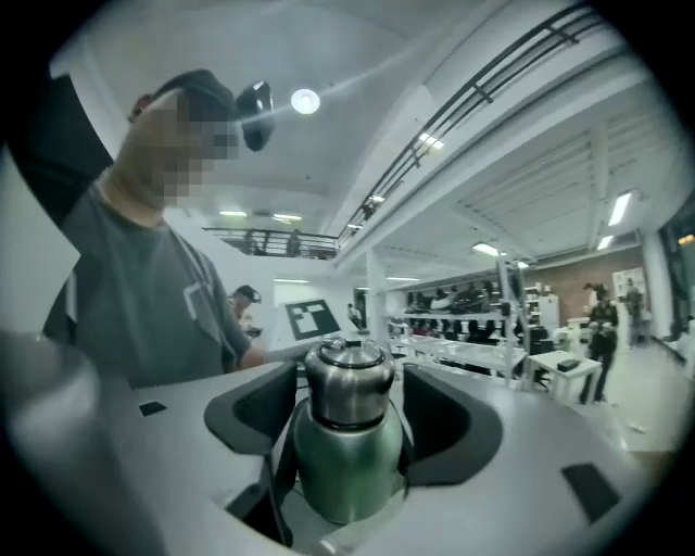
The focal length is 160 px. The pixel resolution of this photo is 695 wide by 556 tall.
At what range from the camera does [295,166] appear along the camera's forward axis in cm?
412.4

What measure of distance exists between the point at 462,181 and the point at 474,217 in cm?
121.6

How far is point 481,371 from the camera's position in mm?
1793

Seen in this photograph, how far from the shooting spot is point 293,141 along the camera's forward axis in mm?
3291

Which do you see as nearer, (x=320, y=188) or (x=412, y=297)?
(x=412, y=297)

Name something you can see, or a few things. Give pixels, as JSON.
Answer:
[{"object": "lid", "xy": [348, 381]}]

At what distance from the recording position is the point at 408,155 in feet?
7.820

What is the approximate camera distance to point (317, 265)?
5589mm

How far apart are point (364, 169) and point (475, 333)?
15.880 ft

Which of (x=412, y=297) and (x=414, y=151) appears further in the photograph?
(x=412, y=297)

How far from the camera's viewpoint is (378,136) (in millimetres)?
3079

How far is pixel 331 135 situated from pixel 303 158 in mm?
1087

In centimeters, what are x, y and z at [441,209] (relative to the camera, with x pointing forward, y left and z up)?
(175.7, -116.9, 94.4)

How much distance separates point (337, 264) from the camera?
5.350m

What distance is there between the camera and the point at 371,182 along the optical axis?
15.426ft

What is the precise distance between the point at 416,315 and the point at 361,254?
6.566 ft

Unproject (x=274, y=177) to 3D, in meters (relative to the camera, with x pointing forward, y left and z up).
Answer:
(4.446, 2.311, 3.450)
